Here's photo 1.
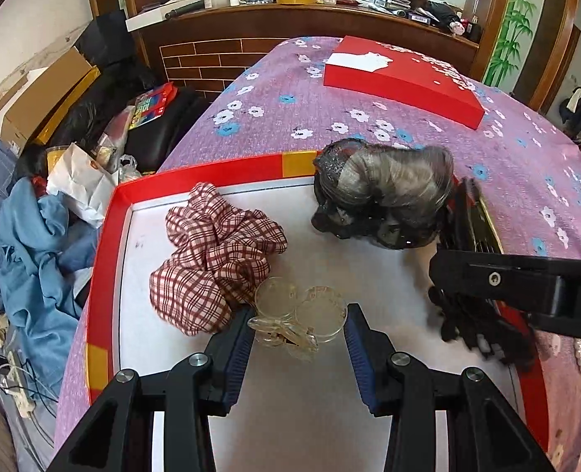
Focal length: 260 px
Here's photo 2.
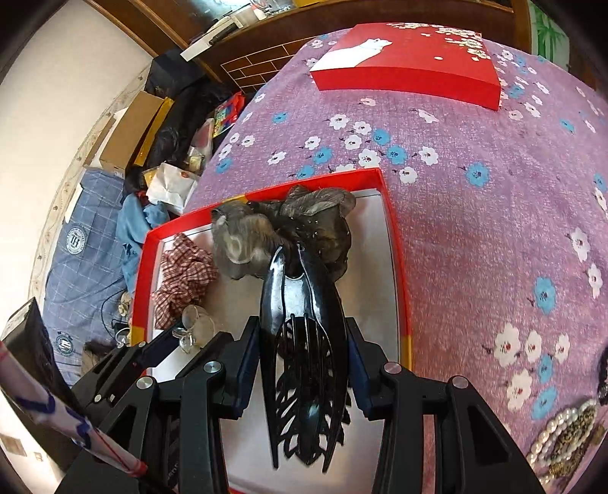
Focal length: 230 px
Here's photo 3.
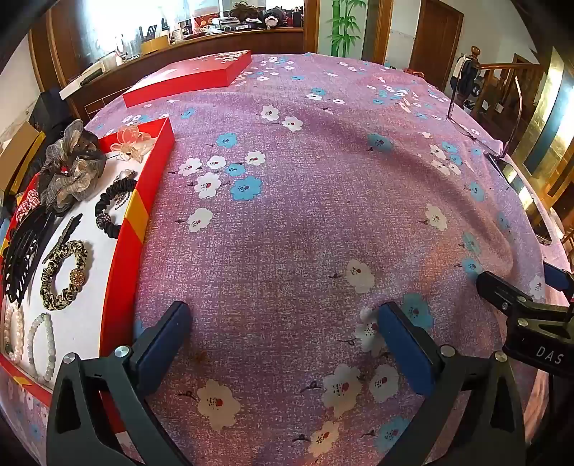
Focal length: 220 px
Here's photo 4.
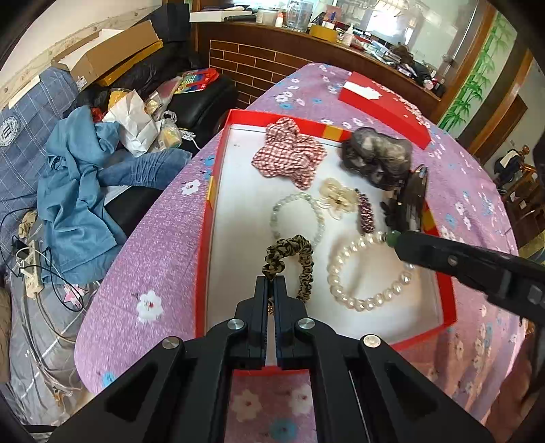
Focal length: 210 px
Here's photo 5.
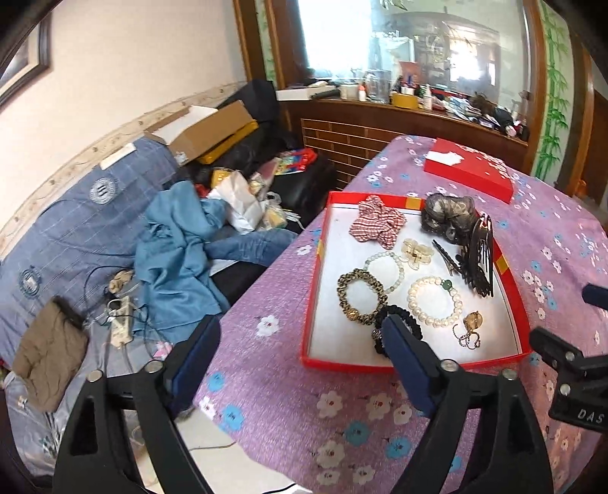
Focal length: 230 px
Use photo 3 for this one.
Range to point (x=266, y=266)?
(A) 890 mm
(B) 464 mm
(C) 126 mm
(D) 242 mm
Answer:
C
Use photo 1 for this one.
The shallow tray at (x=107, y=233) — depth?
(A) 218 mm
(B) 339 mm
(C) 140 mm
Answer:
C
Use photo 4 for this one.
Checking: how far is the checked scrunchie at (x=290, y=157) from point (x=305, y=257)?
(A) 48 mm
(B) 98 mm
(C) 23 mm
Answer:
B
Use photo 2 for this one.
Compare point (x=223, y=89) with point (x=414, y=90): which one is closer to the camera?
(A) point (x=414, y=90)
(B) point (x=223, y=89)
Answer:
A
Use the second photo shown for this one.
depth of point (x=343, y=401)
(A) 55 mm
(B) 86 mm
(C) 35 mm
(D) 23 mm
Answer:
B
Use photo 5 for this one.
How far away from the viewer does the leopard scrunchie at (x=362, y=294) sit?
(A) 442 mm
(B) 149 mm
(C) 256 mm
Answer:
C
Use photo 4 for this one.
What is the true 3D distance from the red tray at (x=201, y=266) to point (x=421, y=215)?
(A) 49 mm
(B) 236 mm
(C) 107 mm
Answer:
B
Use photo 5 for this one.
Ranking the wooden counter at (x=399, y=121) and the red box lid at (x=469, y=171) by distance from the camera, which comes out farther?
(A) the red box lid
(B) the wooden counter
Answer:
B
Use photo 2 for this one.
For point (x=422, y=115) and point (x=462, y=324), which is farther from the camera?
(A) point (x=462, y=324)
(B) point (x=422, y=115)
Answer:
B
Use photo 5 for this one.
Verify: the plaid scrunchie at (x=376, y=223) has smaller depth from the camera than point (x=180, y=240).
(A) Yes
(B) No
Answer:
A
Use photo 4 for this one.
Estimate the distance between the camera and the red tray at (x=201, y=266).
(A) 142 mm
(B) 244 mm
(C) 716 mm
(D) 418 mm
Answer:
A
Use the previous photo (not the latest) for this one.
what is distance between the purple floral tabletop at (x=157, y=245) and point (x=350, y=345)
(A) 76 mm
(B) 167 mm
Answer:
B
